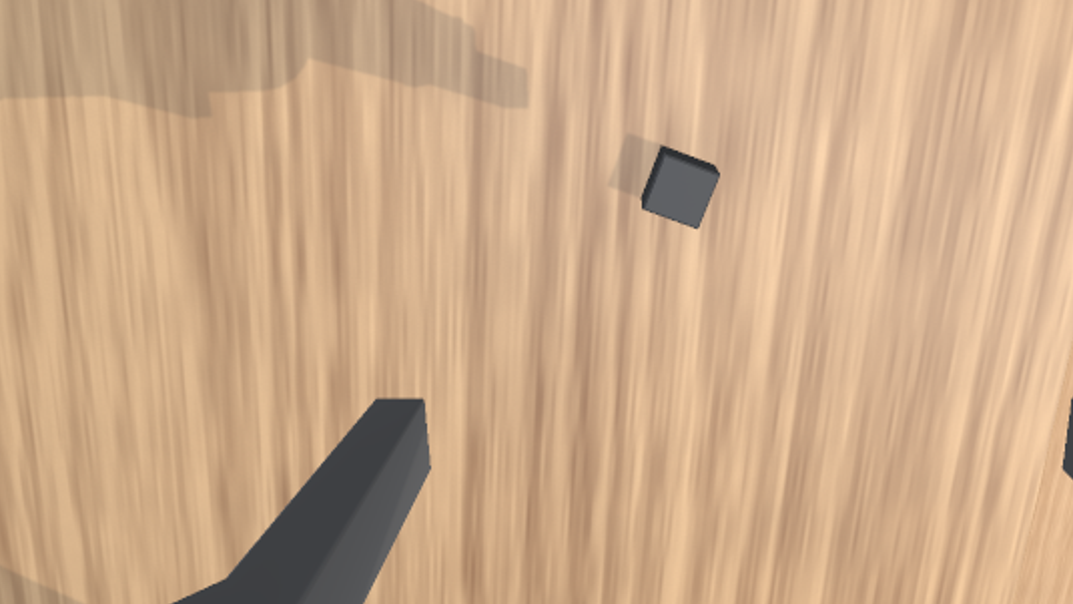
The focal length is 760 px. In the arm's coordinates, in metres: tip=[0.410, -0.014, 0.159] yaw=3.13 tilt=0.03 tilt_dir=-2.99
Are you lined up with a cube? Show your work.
Cube: at (678, 187)
Where the gripper would land: (677, 209)
Error right in the picture ≈ 0.001 m
Error up in the picture ≈ 0.007 m
Picture right, in the arm's axes = (cos(yaw), sin(yaw)) = (cos(3.13), sin(3.13)) = (-1.000, 0.012)
Picture up, in the arm's axes = (-sin(yaw), cos(yaw)) = (-0.012, -1.000)
Move = error right × picture right + error up × picture up = 0.001 × (-1.000, 0.012) + 0.007 × (-0.012, -1.000) = (-0.001, -0.007) m
Goal = tip + move = (0.410, -0.014) + (-0.001, -0.007) = (0.409, -0.021) m
Distance to move = √((-0.001)² + (-0.007)²) = 0.007 m
Lined up (within 0.02 m)? 0.007 < 0.02, so yes
